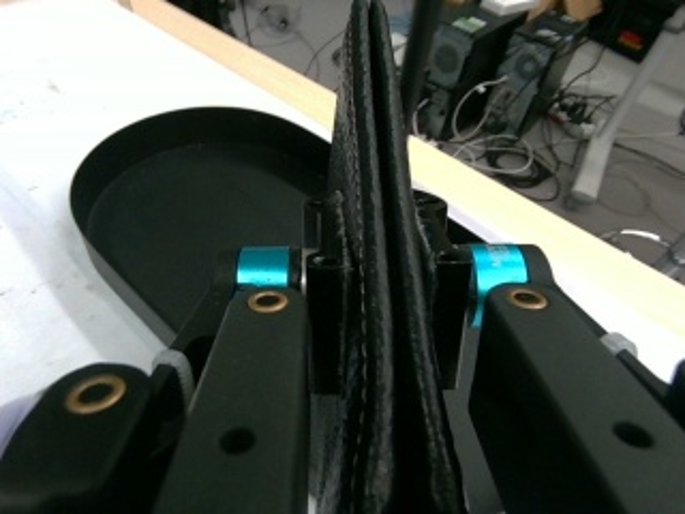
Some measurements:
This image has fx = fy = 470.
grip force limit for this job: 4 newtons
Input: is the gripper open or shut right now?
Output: it's closed on the thing between its fingers.
Input: Using depth, how far is the flat black wallet at 384,247 from the point at 594,210?
Output: ~1539 mm
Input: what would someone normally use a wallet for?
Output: carrying cash and cards
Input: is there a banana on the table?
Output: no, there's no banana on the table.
Input: How far does the camera sit from the point at 367,283?
Output: ~83 mm
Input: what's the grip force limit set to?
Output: the grip force limit is 4 newtons.
